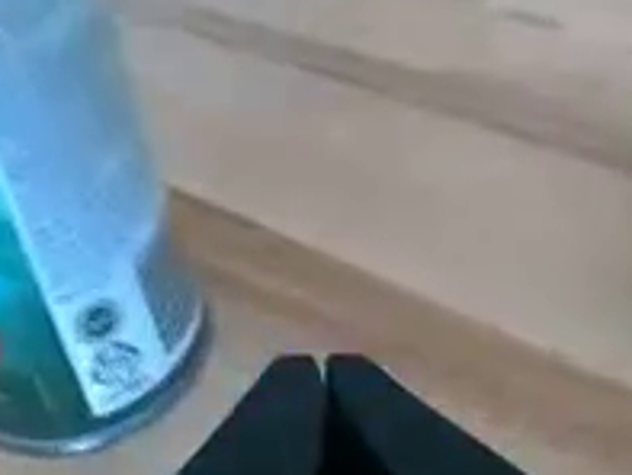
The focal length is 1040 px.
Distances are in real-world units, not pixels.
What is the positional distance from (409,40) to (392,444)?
11.73 inches

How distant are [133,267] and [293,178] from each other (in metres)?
0.106

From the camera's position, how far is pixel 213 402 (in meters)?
0.256

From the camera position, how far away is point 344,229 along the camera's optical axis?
0.298m

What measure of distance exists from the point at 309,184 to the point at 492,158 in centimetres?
5.4

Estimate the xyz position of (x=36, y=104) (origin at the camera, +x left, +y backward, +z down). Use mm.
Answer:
(52, -187, -24)

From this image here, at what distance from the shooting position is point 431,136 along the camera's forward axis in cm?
32.3

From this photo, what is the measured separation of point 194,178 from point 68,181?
0.421 feet

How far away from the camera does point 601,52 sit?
1.124ft

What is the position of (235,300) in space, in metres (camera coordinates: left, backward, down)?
(0.023, -0.283, 0.017)

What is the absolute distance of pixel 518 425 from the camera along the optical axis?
0.239 metres

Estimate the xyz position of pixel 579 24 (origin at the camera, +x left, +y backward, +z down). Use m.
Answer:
(-0.087, -0.356, -0.071)

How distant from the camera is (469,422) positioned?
0.241 meters

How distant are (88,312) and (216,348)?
0.058m

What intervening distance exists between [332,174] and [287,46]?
80 millimetres

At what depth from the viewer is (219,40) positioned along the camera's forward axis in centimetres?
39.0

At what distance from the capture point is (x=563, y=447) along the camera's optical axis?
0.764 ft

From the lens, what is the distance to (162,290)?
0.763 ft
